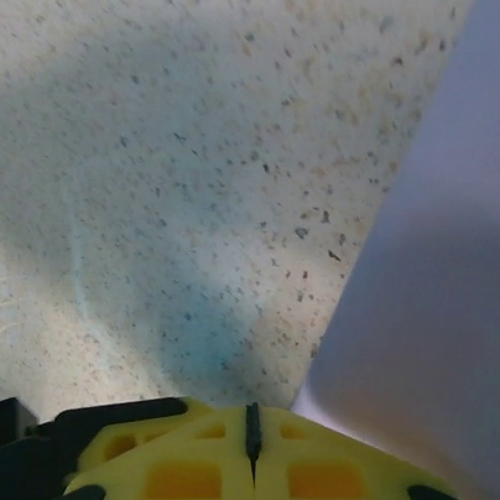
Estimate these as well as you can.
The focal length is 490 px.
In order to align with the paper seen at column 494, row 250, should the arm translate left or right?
right

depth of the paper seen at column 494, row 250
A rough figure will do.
approx. 9 centimetres

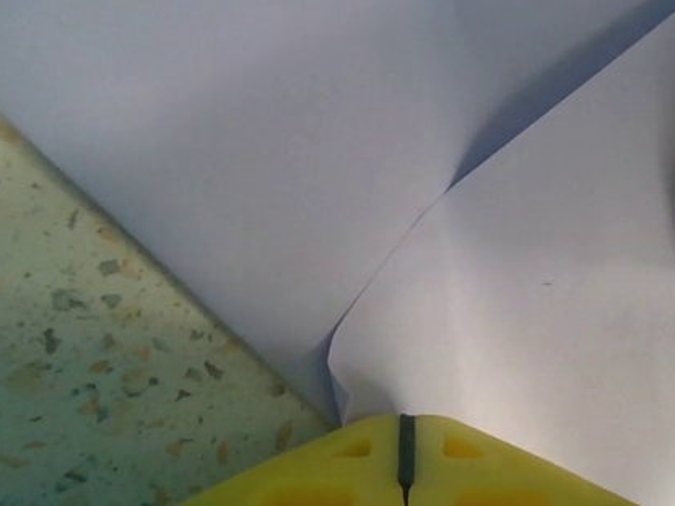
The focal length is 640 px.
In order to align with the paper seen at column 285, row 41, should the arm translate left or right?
left

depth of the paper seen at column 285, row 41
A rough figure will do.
approx. 8 centimetres

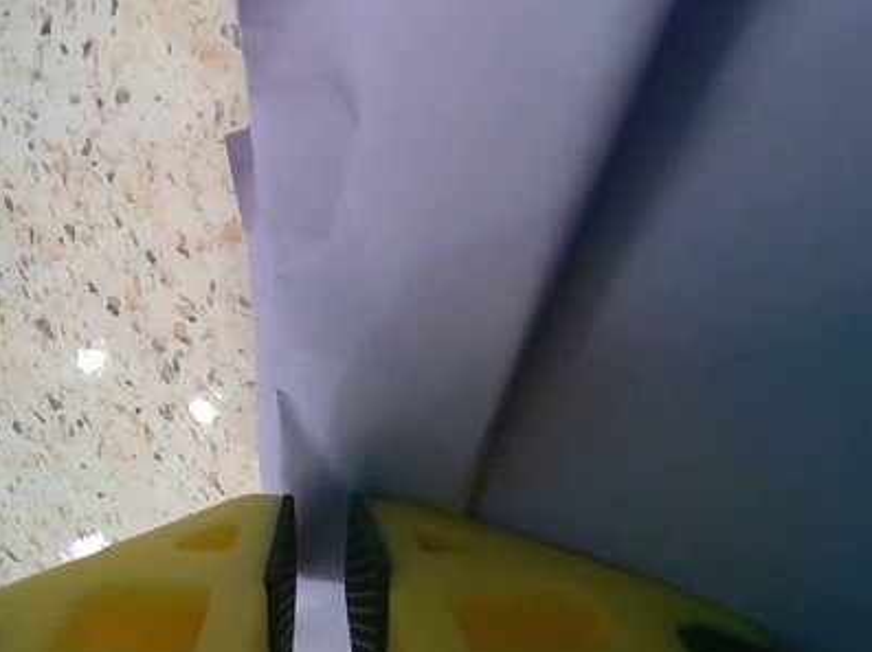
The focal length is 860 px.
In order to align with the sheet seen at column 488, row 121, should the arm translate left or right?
right

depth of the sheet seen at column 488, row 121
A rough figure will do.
approx. 7 centimetres

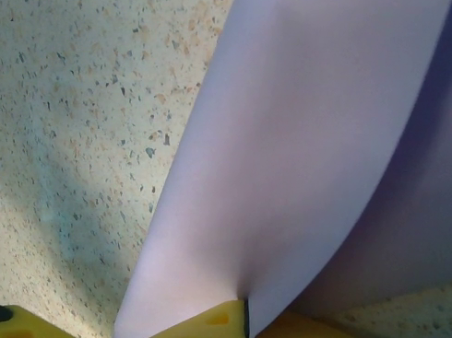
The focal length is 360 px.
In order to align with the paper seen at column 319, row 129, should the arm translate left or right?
right

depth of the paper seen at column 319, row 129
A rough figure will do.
approx. 7 centimetres

